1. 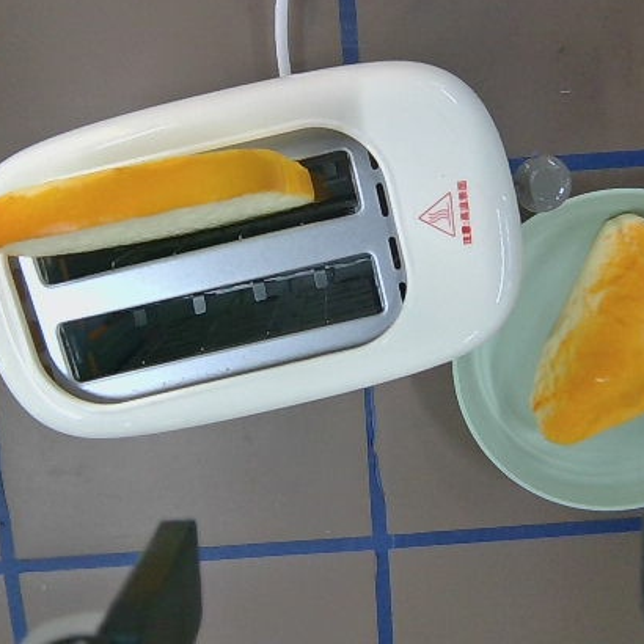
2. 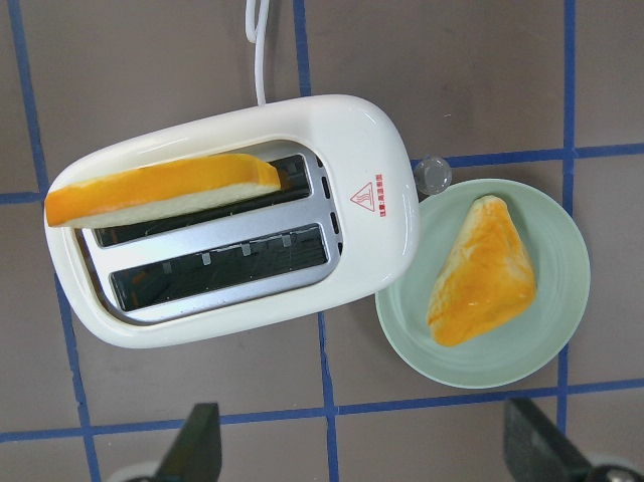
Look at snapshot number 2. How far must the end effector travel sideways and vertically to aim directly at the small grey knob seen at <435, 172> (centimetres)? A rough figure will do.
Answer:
6 centimeters right; 9 centimeters up.
